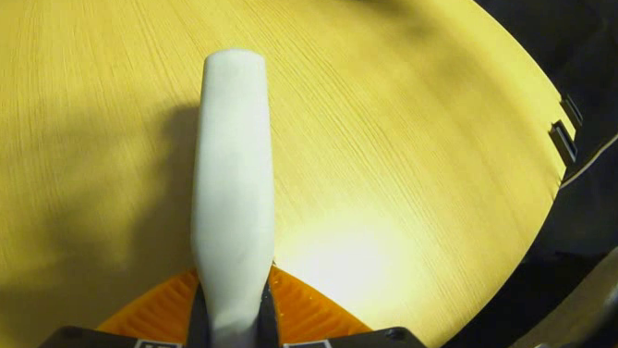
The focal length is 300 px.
### How far off is point column 162, row 19 from point column 300, row 313 in centimetres? Format: JSON
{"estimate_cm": 26.7}

### What is the depth value of point column 299, row 55 in centimetres? Format: JSON
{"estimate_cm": 23.7}

### ok so point column 300, row 313 and point column 15, row 58, which one is further away from the camera in this shot
Format: JSON
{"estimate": "point column 15, row 58"}

### Which one is deeper in the image, point column 266, row 306 or point column 182, row 6? Format: JSON
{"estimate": "point column 182, row 6"}

### Tell me which of point column 242, row 339 and point column 162, row 19 is more distant from the lens. Format: JSON
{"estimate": "point column 162, row 19"}

